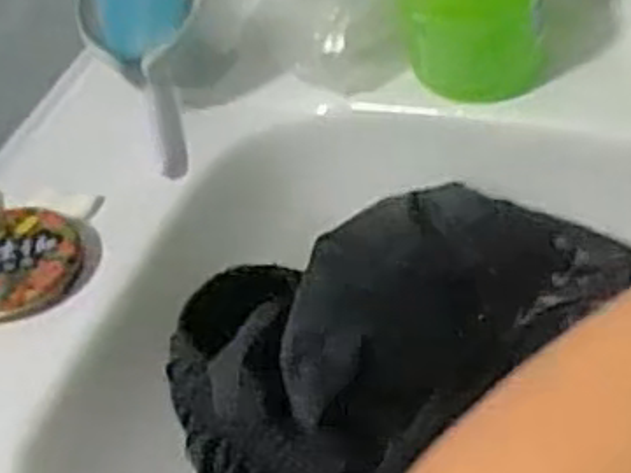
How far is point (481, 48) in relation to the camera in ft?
1.923

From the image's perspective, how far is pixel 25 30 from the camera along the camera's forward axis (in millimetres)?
1162

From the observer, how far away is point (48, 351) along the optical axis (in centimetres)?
54.5

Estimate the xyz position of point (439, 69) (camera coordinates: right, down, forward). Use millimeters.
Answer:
(74, -97, 593)

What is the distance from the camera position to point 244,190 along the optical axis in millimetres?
592

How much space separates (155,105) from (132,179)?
1.96 inches

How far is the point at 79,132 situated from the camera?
64.5 cm

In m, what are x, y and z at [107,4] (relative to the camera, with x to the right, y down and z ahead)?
(-0.113, -0.132, 0.641)

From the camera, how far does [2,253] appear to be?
573mm

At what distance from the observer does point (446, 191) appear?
61.7cm

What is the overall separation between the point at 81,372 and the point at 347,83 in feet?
0.741

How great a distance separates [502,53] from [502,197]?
0.084 meters

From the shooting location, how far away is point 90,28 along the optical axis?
0.635m

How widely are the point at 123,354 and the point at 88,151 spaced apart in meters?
0.142

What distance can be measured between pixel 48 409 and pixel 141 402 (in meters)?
0.050

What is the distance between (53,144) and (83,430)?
189 mm

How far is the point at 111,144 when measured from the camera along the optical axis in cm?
63.4

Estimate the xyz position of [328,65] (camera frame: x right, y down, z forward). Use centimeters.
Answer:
(1.1, -9.8, 60.8)
